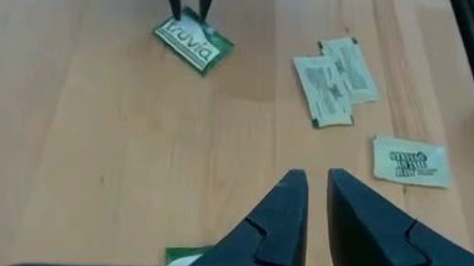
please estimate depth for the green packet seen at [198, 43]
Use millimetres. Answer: 299
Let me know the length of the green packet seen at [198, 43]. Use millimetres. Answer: 51
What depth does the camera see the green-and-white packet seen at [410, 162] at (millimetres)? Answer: 296
